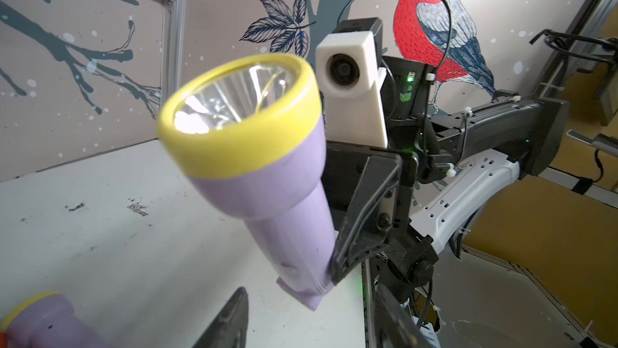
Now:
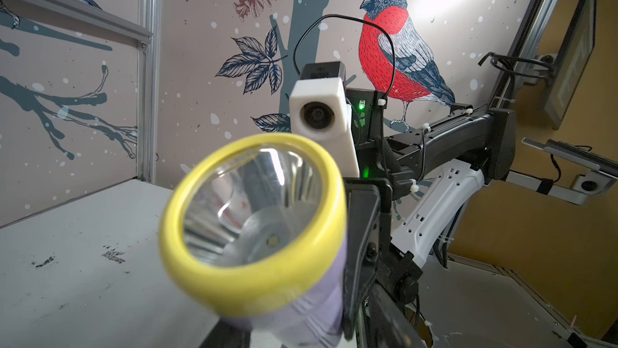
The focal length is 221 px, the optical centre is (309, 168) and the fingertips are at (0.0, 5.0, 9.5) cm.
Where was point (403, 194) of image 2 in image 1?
[437, 178]
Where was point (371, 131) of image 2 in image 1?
[414, 108]
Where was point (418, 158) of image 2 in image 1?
[457, 142]
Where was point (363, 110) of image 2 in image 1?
[411, 83]
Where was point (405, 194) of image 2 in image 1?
[438, 179]
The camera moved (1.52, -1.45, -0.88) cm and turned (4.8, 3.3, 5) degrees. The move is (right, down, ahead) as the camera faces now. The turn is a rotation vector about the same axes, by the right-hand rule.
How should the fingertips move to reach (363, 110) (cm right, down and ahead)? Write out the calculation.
Same point in image 1: (411, 83)
Lens distortion: small, but non-square pixels can throw off triangulation
Estimated depth ≈ 22.9 cm
Right of the camera ≈ 5.6 cm
Down from the camera ≈ -5.7 cm
Offset = (right, down, depth) − fingertips = (5.6, -5.7, 22.9) − (0.0, 5.0, 9.5) = (5.6, -10.7, 13.4) cm
Between the fingers? no
